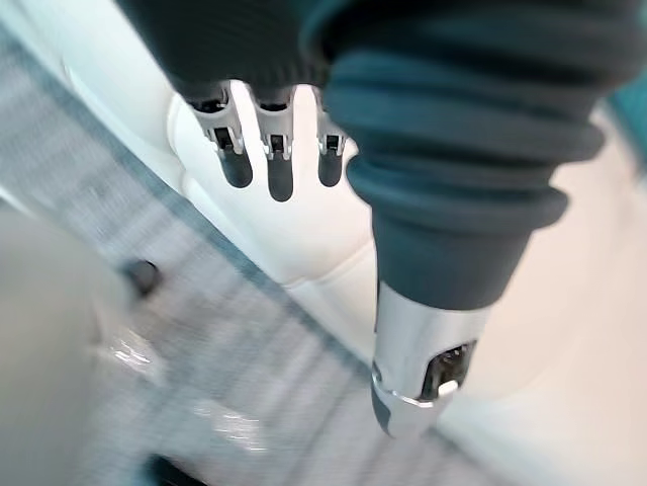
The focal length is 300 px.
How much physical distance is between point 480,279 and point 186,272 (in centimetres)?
58.9

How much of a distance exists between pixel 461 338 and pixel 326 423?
0.612 meters

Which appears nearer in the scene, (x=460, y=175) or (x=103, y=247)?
(x=460, y=175)

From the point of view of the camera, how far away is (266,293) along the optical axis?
607 millimetres

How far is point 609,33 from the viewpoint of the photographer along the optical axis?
0.139 ft

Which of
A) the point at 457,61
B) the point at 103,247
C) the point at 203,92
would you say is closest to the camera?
the point at 457,61

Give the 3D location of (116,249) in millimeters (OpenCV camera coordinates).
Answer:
(-371, 0, 534)

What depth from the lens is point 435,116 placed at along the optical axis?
0.163ft

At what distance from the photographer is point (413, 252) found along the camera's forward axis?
6.2 cm

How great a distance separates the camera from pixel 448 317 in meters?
0.067

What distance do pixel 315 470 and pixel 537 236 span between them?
1.868 feet

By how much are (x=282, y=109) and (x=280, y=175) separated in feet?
0.160

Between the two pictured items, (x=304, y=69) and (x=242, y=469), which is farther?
(x=242, y=469)

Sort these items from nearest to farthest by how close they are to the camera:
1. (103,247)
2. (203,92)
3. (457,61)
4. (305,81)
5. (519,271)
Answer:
(457,61)
(305,81)
(203,92)
(519,271)
(103,247)

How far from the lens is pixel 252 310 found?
593mm

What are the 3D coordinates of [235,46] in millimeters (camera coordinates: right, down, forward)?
(-19, -40, 61)

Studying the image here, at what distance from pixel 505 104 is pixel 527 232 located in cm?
2.3

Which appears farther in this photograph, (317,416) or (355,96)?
(317,416)

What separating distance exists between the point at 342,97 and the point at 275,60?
0.017 metres

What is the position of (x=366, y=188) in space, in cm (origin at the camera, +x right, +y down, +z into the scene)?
(0.7, -1.2, 6.2)

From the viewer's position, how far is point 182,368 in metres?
0.539

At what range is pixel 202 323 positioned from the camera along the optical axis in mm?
562

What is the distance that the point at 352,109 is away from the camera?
56 mm
